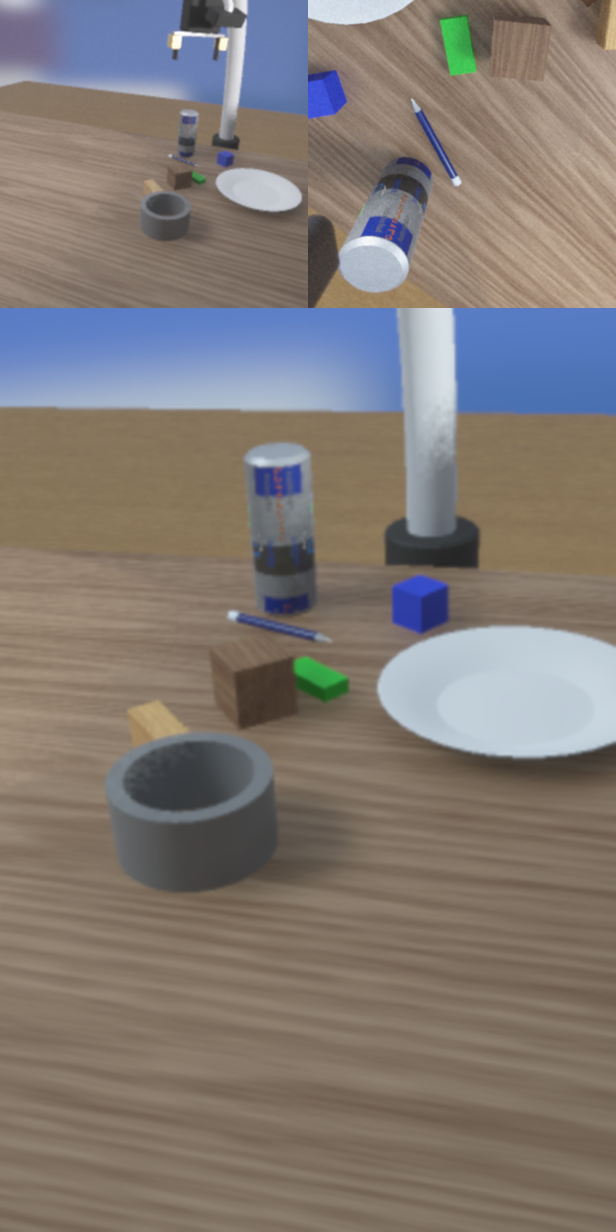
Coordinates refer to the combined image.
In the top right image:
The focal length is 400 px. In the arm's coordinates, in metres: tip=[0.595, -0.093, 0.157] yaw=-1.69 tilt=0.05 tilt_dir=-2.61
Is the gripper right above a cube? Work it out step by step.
Cube: pixel (519, 47)
Where the gripper would land: (512, 34)
Error right in the picture ~ 0.006 m
Error up in the picture ~ -0.010 m
Picture right, in the arm's axes = (cos(yaw), sin(yaw)) = (cos(-1.69), sin(-1.69)) = (-0.119, -0.993)
Picture up, in the arm's axes = (-sin(yaw), cos(yaw)) = (0.993, -0.119)
Move = error right * picture right + error up * picture up = 0.006 * (-0.119, -0.993) + (-0.010) * (0.993, -0.119) = (-0.011, -0.005) m
Target = tip + move = (0.595, -0.093) + (-0.011, -0.005) = (0.584, -0.098) m
Distance to move = sqrt((-0.011)**2 + (-0.005)**2) = 0.012 m
Lined up (within 0.02 m)? 0.012 < 0.02, so yes
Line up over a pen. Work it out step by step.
Pen: pixel (436, 144)
Where the gripper would land: (512, 34)
Error right in the picture ~ -0.072 m
Error up in the picture ~ -0.115 m
Picture right, in the arm's axes = (cos(yaw), sin(yaw)) = (cos(-1.69), sin(-1.69)) = (-0.119, -0.993)
Picture up, in the arm's axes = (-sin(yaw), cos(yaw)) = (0.993, -0.119)
Move = error right * picture right + error up * picture up = -0.072 * (-0.119, -0.993) + (-0.115) * (0.993, -0.119) = (-0.106, 0.085) m
Target = tip + move = (0.595, -0.093) + (-0.106, 0.085) = (0.489, -0.008) m
Distance to move = sqrt((-0.106)**2 + 0.085**2) = 0.136 m
Lined up already (within 0.02 m)? 0.136 >= 0.02, so no
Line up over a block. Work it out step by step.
Block: pixel (458, 44)
Where the gripper would land: (512, 34)
Error right in the picture ~ -0.045 m
Error up in the picture ~ -0.016 m
Picture right, in the arm's axes = (cos(yaw), sin(yaw)) = (cos(-1.69), sin(-1.69)) = (-0.119, -0.993)
Picture up, in the arm's axes = (-sin(yaw), cos(yaw)) = (0.993, -0.119)
Move = error right * picture right + error up * picture up = -0.045 * (-0.119, -0.993) + (-0.016) * (0.993, -0.119) = (-0.011, 0.047) m
Target = tip + move = (0.595, -0.093) + (-0.011, 0.047) = (0.584, -0.046) m
Distance to move = sqrt((-0.011)**2 + 0.047**2) = 0.048 m
Lined up already (within 0.02 m)? 0.048 >= 0.02, so no
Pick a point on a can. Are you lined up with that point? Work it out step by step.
Can: pixel (387, 227)
Where the gripper would land: (512, 34)
Error right in the picture ~ -0.095 m
Error up in the picture ~ -0.132 m
Picture right, in the arm's axes = (cos(yaw), sin(yaw)) = (cos(-1.69), sin(-1.69)) = (-0.119, -0.993)
Picture up, in the arm's axes = (-sin(yaw), cos(yaw)) = (0.993, -0.119)
Move = error right * picture right + error up * picture up = -0.095 * (-0.119, -0.993) + (-0.132) * (0.993, -0.119) = (-0.120, 0.110) m
Target = tip + move = (0.595, -0.093) + (-0.120, 0.110) = (0.475, 0.017) m
Distance to move = sqrt((-0.120)**2 + 0.110**2) = 0.163 m
Lined up (within 0.02 m)? 0.163 >= 0.02, so no
